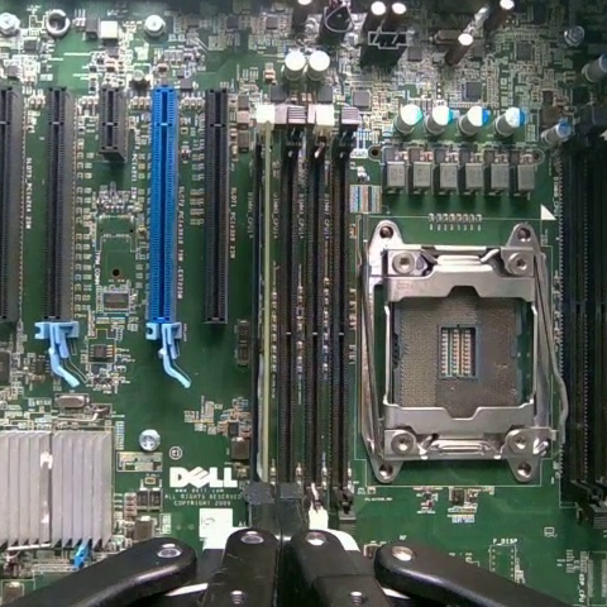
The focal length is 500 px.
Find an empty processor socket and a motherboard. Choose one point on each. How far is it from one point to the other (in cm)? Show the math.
Empty processor socket: at (458, 348), depth: about 19.7 cm
Motherboard: at (118, 405), depth: about 19.6 cm
Gap in the image plane: about 13.6 cm
Depth gap = 19.7 - 19.6 = 0.1 cm
Straight-line distance = sqrt(gap in the image plane^2 + depth gap^2) = sqrt(13.6^2 + 0.1^2) = 13.6 cm
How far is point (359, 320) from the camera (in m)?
0.197
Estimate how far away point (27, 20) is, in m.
0.198
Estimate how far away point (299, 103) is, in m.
0.200
